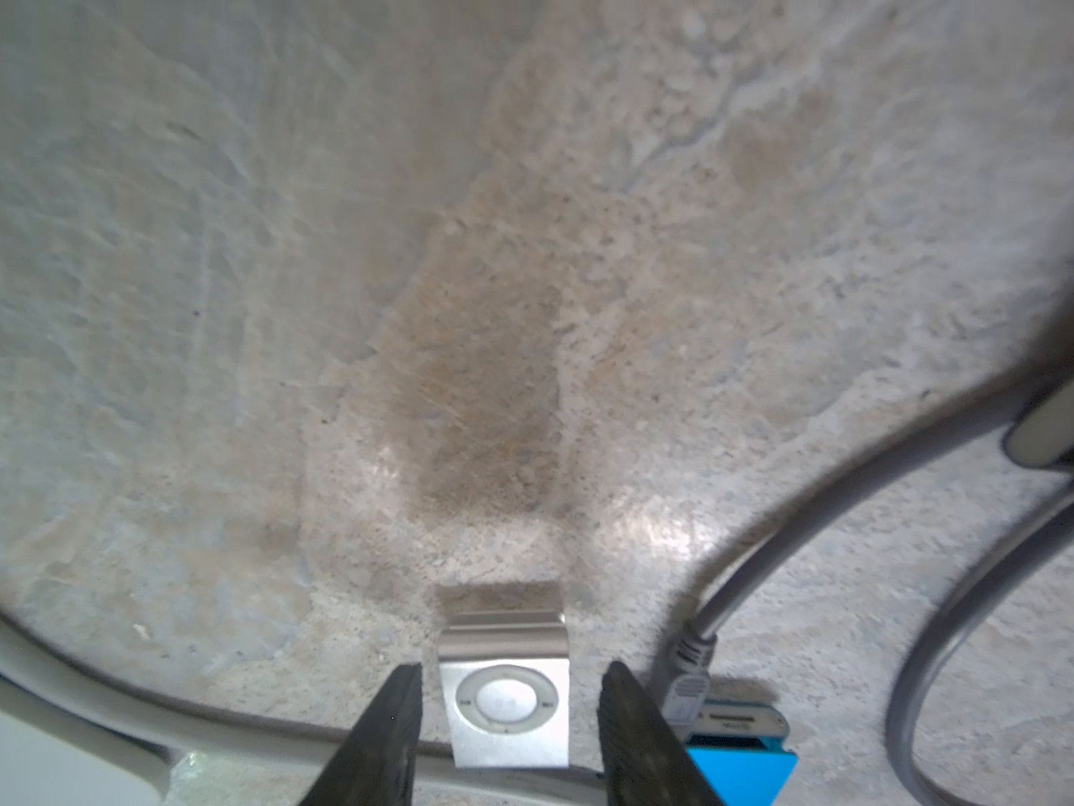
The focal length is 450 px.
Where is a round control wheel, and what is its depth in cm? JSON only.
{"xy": [505, 698], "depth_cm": 10.2}
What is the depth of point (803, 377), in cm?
7.8
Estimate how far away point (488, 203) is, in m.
0.07
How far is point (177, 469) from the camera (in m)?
0.09
